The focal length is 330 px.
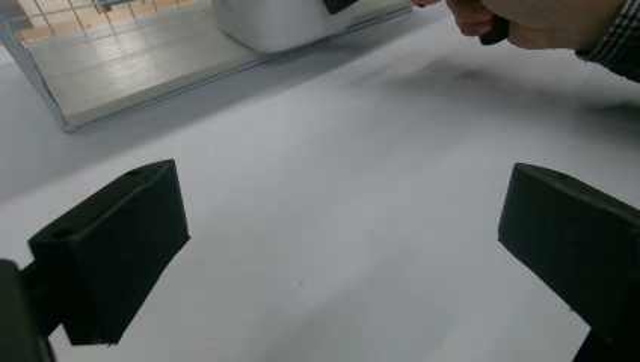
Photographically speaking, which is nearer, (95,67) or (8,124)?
(8,124)

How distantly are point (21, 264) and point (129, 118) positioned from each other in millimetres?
126

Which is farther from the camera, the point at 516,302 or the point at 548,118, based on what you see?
the point at 548,118

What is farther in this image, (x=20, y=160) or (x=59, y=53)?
(x=59, y=53)

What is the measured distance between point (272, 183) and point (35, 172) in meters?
0.155

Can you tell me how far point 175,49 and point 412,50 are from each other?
23.5cm

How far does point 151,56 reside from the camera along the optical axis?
0.967 feet

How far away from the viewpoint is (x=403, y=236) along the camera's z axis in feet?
0.600

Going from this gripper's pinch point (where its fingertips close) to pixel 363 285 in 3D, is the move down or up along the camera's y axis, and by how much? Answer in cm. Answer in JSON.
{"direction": "down", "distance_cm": 5.0}

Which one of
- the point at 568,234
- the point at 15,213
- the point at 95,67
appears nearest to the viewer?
the point at 568,234

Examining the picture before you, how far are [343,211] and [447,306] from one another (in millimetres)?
74

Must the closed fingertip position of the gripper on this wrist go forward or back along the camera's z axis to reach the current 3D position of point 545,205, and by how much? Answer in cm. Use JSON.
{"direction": "back", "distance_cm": 3.3}

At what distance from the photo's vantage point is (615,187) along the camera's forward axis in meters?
0.212

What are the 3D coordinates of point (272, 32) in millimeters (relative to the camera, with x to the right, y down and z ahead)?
(-41, -128, 281)

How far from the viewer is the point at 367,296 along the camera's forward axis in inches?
6.23

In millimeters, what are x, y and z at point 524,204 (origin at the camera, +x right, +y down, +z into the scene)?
(53, 6, 84)

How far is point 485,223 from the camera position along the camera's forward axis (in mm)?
189

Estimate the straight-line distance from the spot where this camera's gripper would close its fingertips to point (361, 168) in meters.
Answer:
0.110

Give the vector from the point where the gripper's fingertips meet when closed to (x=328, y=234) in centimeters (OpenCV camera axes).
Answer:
(-0.5, 2.8, 7.1)

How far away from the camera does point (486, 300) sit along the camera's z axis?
158 millimetres

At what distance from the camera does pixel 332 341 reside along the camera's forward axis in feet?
0.471

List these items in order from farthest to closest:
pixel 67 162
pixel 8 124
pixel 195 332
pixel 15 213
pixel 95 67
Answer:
pixel 95 67 → pixel 8 124 → pixel 67 162 → pixel 15 213 → pixel 195 332

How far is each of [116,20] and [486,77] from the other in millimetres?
391

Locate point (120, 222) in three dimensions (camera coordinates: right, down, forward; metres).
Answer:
(-0.041, 0.008, 0.067)

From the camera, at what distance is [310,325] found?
0.487 ft

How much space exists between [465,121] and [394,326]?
0.583 feet

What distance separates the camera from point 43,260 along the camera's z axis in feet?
0.186
